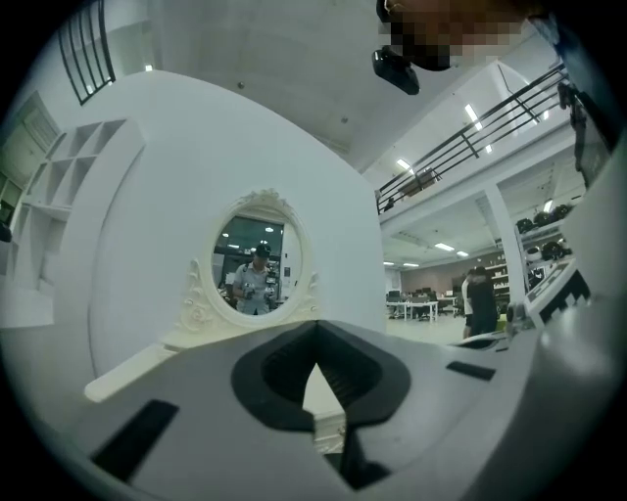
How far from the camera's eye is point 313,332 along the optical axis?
0.322 ft

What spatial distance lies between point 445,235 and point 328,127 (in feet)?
14.47

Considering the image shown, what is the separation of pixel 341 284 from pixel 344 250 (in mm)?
211

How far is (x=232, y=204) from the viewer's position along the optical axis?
0.65 meters

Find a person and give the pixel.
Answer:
[479,303]

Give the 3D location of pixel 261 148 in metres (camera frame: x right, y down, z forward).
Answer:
(-0.342, -0.649, 0.815)

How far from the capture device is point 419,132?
2.80 m

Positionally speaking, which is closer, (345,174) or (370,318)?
(370,318)

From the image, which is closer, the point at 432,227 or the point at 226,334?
the point at 226,334

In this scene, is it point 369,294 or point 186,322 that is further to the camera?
point 369,294

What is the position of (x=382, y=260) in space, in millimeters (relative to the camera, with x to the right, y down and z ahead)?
(512, 94, 1039)

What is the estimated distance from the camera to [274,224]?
0.76 meters

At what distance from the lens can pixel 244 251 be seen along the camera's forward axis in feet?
2.19

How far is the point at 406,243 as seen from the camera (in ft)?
12.07

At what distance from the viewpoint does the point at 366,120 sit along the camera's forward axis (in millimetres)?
3148

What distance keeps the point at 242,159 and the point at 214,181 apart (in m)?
0.22

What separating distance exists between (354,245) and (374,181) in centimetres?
481.7

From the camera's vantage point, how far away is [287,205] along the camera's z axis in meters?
0.76
